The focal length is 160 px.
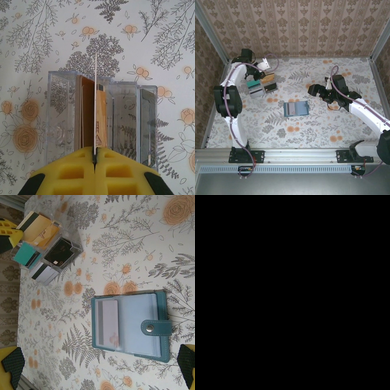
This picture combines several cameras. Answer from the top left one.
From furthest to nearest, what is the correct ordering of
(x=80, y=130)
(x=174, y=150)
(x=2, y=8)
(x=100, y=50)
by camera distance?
(x=2, y=8), (x=100, y=50), (x=174, y=150), (x=80, y=130)

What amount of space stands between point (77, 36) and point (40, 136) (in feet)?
0.51

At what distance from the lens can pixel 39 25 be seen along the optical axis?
0.24m

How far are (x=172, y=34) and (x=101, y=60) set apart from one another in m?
0.10

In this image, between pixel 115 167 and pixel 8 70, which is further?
pixel 8 70

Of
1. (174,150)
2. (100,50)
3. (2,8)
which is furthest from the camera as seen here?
(2,8)

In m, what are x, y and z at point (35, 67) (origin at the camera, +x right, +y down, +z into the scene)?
(-0.093, -0.044, 0.233)

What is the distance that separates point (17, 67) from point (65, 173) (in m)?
0.21

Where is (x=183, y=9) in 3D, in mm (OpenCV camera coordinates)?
(114, -117, 211)

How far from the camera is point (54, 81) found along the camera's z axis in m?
0.18

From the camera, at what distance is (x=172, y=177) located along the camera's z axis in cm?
19.4

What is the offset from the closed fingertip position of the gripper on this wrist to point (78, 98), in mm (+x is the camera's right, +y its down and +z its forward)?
(-12, -34, 25)

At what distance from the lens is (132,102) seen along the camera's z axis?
20.9cm

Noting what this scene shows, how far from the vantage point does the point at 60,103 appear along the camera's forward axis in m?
0.18

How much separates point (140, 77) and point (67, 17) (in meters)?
0.14

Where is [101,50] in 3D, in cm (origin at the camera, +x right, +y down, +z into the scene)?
(0.5, -6.6, 22.2)

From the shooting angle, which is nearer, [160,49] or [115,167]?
[115,167]

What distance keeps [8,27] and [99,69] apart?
0.17 m

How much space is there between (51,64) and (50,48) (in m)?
0.03

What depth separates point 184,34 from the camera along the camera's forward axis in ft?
0.68

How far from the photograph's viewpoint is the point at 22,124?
22.8cm

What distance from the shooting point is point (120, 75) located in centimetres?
21.5

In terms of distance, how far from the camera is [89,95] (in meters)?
0.12

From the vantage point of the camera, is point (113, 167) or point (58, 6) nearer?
point (113, 167)

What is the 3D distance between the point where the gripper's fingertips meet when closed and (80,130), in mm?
26

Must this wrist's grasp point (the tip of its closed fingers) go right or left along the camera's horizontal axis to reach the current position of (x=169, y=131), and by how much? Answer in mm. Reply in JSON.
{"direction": "right", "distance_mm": 91}

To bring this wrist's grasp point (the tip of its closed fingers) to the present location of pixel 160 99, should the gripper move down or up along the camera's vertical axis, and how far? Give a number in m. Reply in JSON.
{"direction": "up", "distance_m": 0.032}
